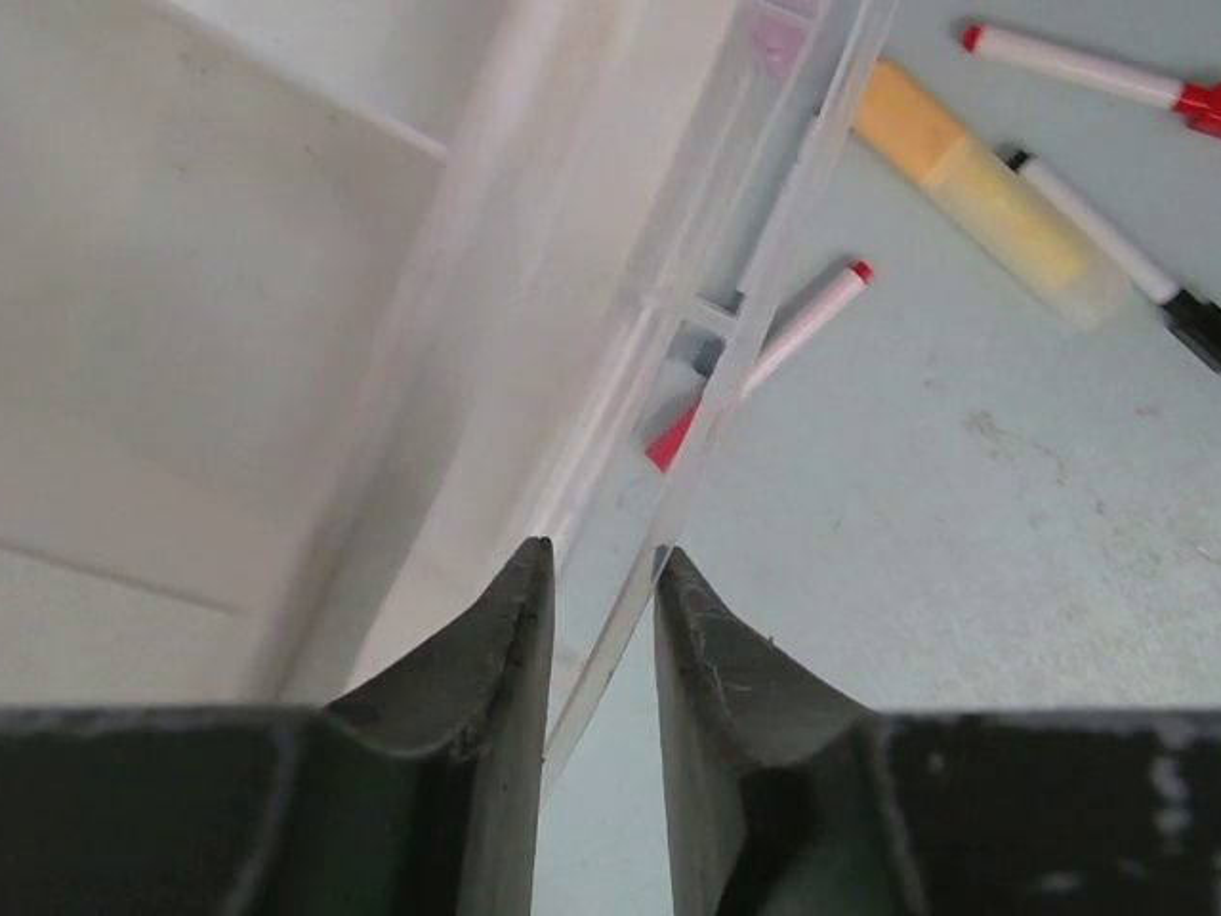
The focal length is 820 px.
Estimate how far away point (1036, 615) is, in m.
0.30
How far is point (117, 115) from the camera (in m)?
0.28
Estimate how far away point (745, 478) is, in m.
0.32
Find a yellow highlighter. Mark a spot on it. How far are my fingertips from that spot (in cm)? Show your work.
Where the fingertips would meet: pixel (609, 559), depth ≈ 14.9 cm
Yellow highlighter: pixel (1004, 214), depth ≈ 27.6 cm
Forward = object depth - fingertip depth = 27.6 - 14.9 = 12.7 cm
Right of the fingertips ≈ 13.3 cm
Down from the fingertips ≈ -10.1 cm
Total distance = √(forward² + right² + down²) = √(12.7² + 13.3² + (-10.1)²) = 21.0 cm
